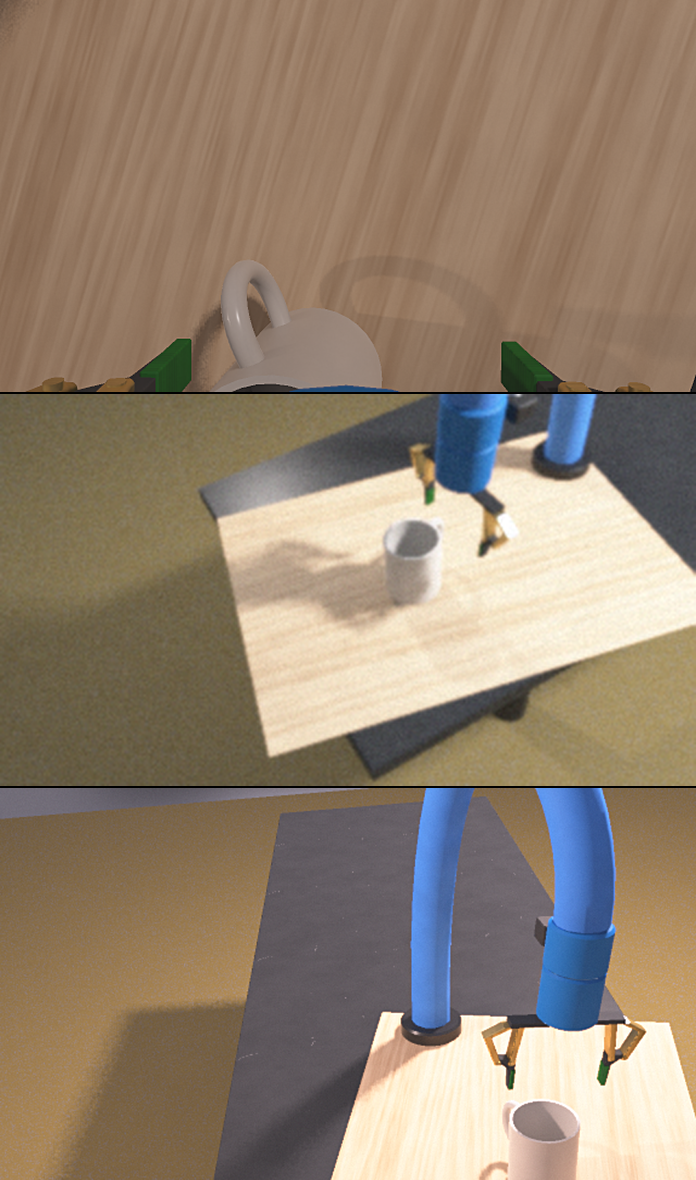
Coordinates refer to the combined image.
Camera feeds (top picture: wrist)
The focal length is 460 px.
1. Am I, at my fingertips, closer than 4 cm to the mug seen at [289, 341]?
no
